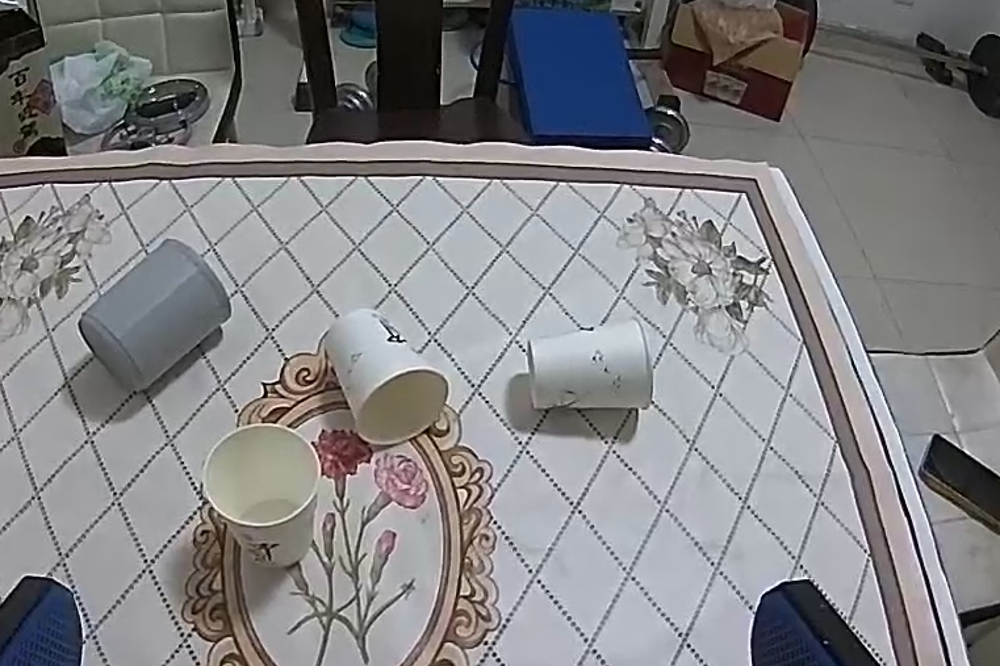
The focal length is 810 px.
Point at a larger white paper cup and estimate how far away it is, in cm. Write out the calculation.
Location: (599, 365)
Edge pixels: (527, 365), (651, 364)
Size in pixels = sqrt((651 - 527)^2 + (365 - 364)^2) = 124 px
Actual size: about 9.5 cm
Distance = focal length * actual size / size in pixels = 810 * 9.5 / 124 = 62.1 cm
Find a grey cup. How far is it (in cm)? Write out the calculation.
Location: (168, 300)
Edge pixels: (102, 363), (209, 267)
Size in pixels = sqrt((209 - 102)^2 + (363 - 267)^2) = 144 px
Actual size: about 11.5 cm
Distance = focal length * actual size / size in pixels = 810 * 11.5 / 144 = 64.7 cm
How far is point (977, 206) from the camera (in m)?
2.060
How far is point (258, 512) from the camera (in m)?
0.520
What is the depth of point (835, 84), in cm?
243.0
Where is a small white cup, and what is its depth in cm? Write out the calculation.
Location: (394, 394)
Edge pixels: (327, 330), (426, 429)
Size in pixels = sqrt((426 - 327)^2 + (429 - 330)^2) = 140 px
Actual size: about 10.8 cm
Distance = focal length * actual size / size in pixels = 810 * 10.8 / 140 = 62.5 cm
